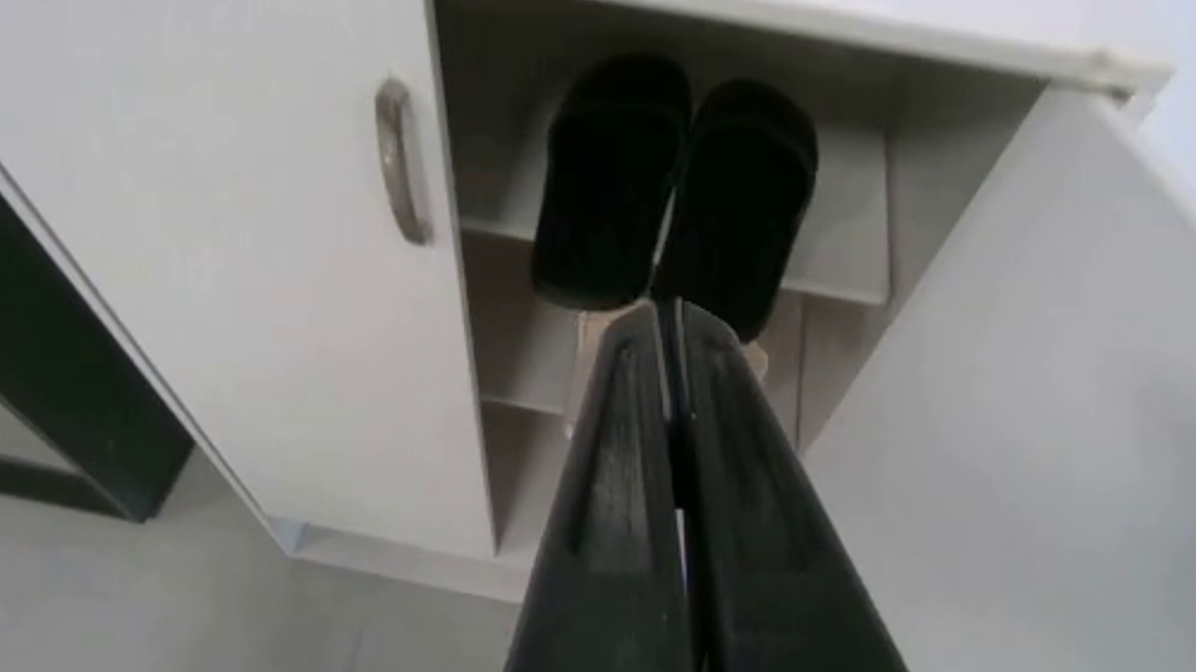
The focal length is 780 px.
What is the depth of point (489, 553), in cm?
89.5
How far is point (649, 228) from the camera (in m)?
0.509
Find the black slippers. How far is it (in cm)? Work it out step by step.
Position in the image: (673, 170)
Opposite edges: (550, 169), (799, 218)
Size in pixels = √((799 - 550)² + (218 - 169)²) = 254 px
True size ≈ 16.6 cm
Depth = focal length · true size / size in pixels = 780 · 16.6 / 254 = 51.0 cm
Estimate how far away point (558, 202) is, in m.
0.513
